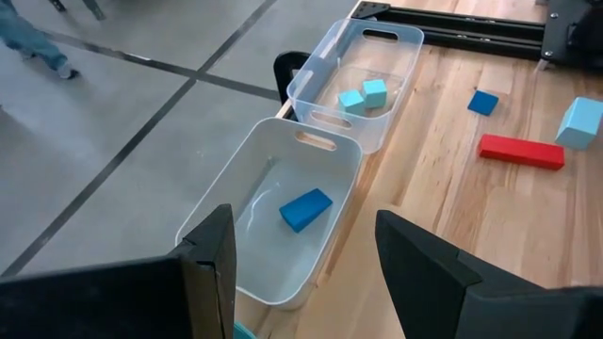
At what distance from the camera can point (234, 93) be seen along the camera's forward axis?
184.2cm

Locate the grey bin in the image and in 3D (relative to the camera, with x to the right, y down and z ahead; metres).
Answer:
(326, 150), at (0.028, -0.027, 0.374)

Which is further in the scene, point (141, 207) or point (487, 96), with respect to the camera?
point (141, 207)

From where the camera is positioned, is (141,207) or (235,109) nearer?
(141,207)

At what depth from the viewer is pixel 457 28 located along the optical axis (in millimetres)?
538

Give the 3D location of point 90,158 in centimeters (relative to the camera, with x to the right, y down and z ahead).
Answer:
(-119.4, -7.6, 169.8)

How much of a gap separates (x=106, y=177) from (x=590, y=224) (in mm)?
1858

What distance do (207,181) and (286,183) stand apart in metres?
1.167

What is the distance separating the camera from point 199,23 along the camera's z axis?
2.396m

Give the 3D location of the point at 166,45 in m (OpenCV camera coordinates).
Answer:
(-1.029, -0.950, 2.273)

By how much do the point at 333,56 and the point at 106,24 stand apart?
2893 millimetres

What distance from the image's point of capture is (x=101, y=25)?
8.456 feet

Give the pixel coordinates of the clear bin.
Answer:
[396, 38]

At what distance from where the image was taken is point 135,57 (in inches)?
87.92

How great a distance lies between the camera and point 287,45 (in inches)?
80.22

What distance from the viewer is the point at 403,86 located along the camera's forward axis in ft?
1.469

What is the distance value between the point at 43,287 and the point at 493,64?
59.2cm

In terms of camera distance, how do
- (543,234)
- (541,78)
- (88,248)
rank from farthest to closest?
(88,248) > (541,78) > (543,234)

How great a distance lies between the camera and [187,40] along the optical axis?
2.270m
